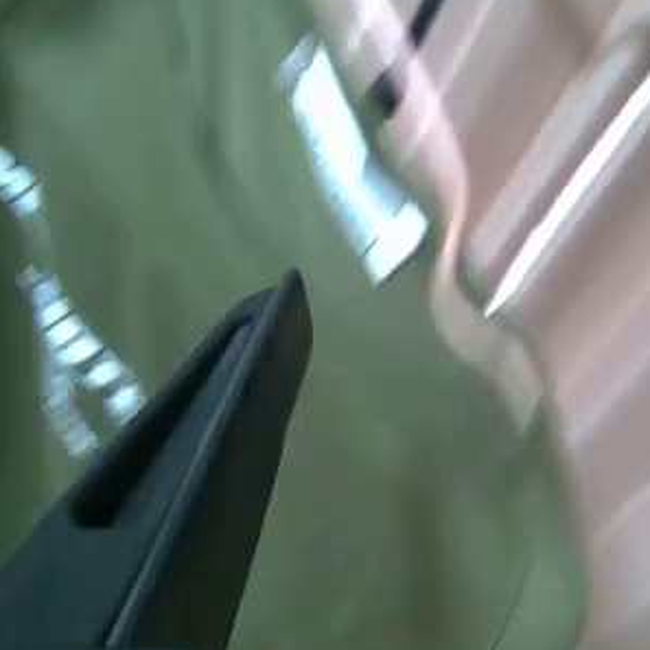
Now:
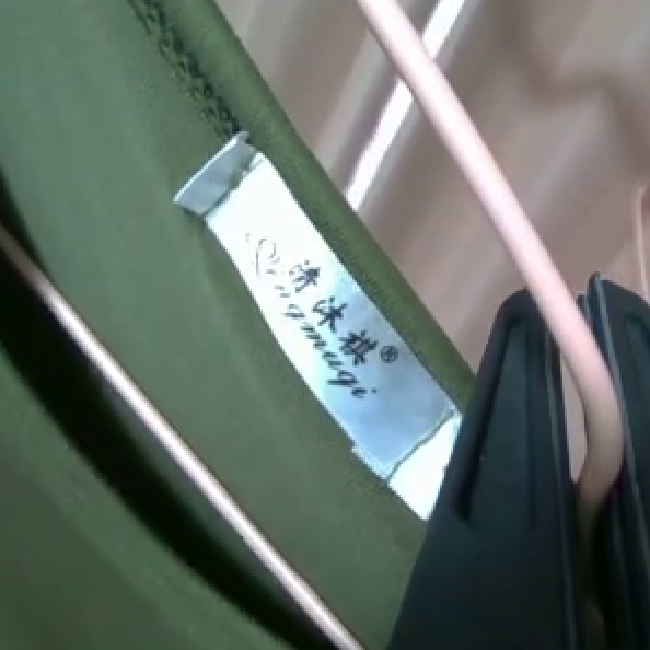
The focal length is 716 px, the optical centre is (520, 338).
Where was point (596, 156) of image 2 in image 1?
out of view
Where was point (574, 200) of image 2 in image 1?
out of view
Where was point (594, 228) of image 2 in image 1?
out of view
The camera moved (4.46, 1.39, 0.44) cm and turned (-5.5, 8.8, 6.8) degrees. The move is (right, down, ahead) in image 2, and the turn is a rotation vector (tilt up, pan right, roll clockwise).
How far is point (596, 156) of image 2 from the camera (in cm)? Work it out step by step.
In image 1: out of view, so can't triangulate
Depth by eye: about 69.9 cm
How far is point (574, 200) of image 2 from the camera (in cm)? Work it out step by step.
In image 1: out of view, so can't triangulate
Depth by eye: about 73.1 cm
